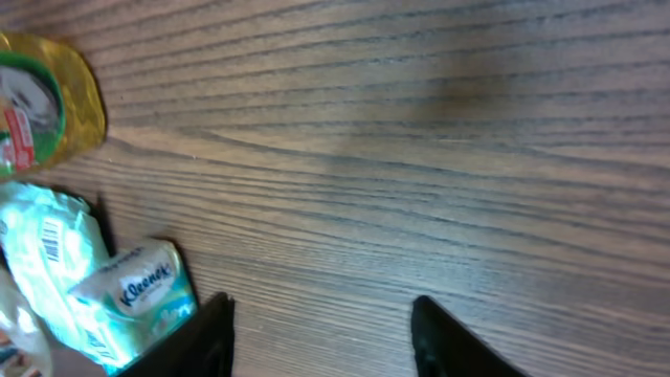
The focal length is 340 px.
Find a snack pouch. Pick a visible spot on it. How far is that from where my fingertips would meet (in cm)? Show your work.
Where the fingertips would meet: at (331, 311), depth: about 9.5 cm
Snack pouch: at (52, 115), depth: about 15.2 cm
Ahead = object depth - fingertip depth = 15.2 - 9.5 = 5.7 cm
Right of the fingertips: about -12.6 cm
Down from the fingertips: about -6.7 cm
Distance = sqrt(ahead^2 + right^2 + down^2) = sqrt(5.7^2 + (-12.6)^2 + (-6.7)^2) = 15.4 cm
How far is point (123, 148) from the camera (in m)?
0.184
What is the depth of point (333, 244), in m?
0.168
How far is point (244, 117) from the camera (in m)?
0.154
